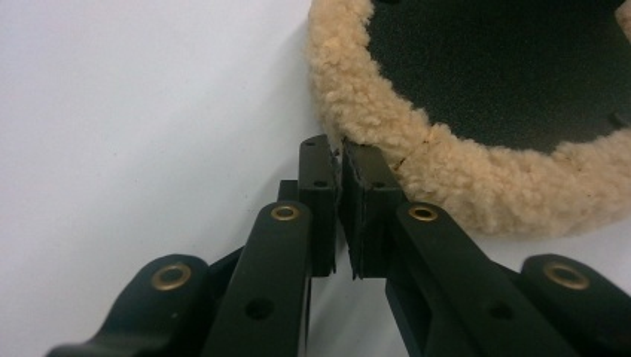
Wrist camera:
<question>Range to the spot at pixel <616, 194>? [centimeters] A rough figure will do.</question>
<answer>It's 8 cm away.</answer>
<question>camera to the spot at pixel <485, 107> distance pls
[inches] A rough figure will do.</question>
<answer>The depth is 3 in.</answer>
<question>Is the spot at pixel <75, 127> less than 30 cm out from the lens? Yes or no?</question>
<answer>yes</answer>
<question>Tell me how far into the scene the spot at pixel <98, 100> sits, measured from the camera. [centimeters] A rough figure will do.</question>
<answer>Depth: 13 cm.</answer>
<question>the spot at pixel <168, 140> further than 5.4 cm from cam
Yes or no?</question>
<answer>yes</answer>
